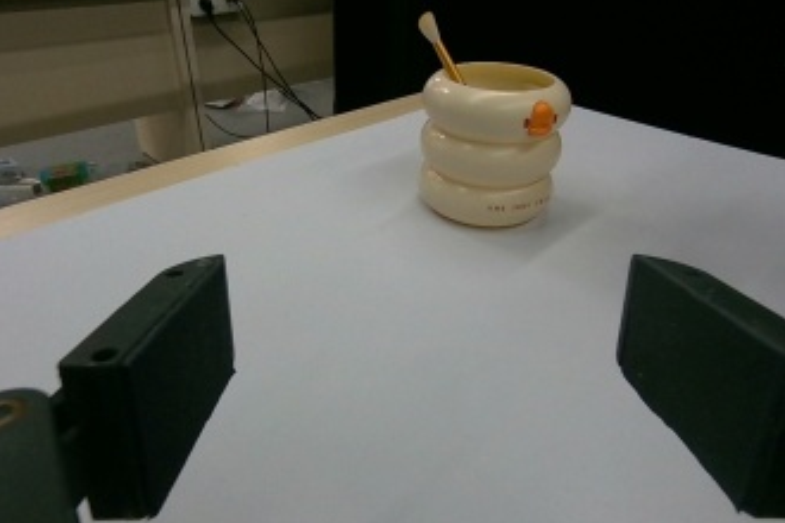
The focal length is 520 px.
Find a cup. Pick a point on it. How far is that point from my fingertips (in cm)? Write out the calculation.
Where the fingertips would meet: pixel (429, 281), depth ≈ 11.4 cm
Cup: pixel (498, 115), depth ≈ 32.8 cm
Ahead = object depth - fingertip depth = 32.8 - 11.4 = 21.4 cm
Right of the fingertips ≈ 6.2 cm
Down from the fingertips ≈ -9.2 cm
Distance = √(ahead² + right² + down²) = √(21.4² + 6.2² + (-9.2)²) = 24.1 cm
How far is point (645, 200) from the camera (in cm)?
42.9
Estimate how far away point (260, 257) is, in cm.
34.3
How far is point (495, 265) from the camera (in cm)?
34.4
